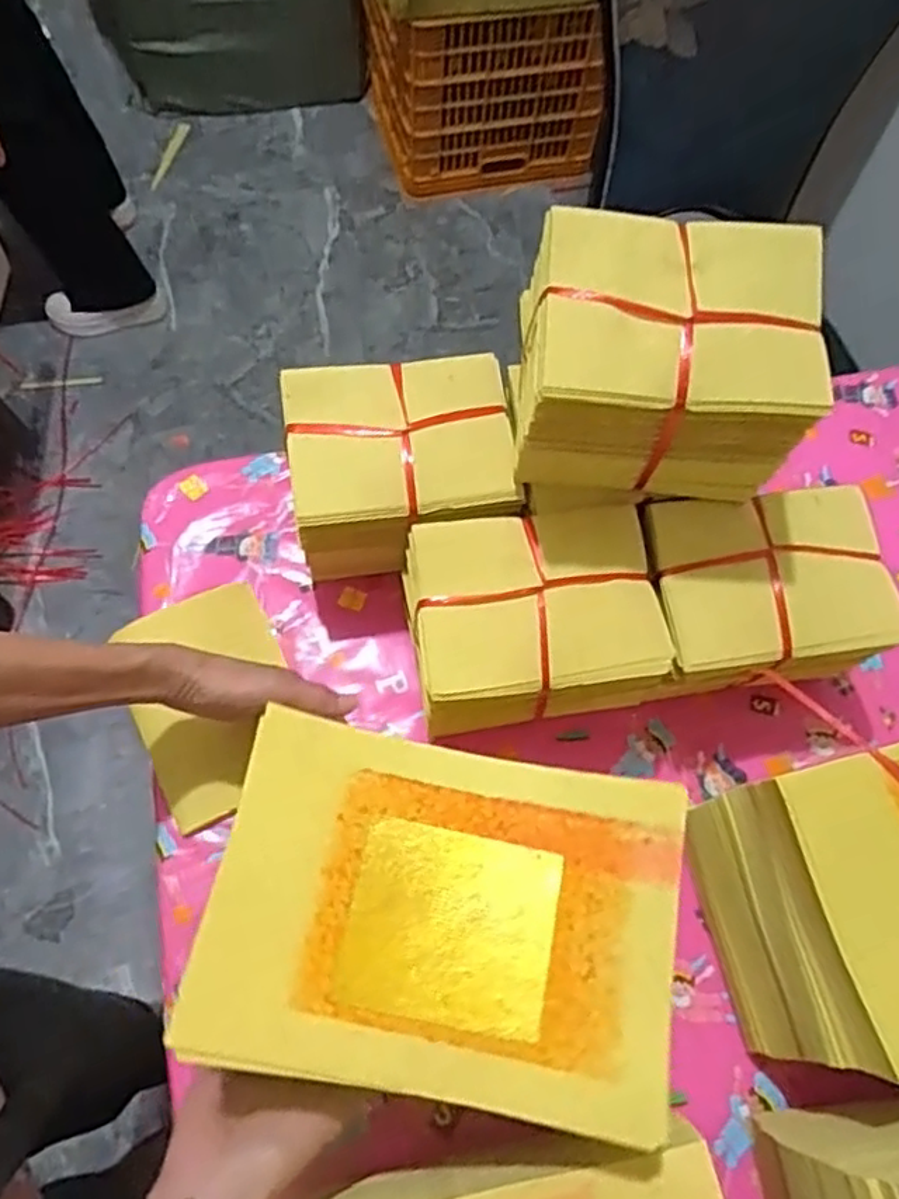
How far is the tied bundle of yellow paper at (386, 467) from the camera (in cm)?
61.8
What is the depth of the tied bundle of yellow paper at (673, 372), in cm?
50.4
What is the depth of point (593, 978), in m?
0.392
